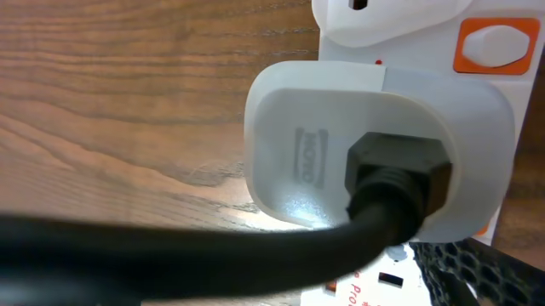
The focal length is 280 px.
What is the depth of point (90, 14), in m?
0.176
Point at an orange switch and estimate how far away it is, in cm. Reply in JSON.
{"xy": [487, 33], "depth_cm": 7.9}
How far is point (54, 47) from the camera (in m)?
0.197
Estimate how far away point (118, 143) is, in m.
0.191
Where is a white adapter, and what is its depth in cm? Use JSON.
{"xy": [432, 94], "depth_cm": 6.2}
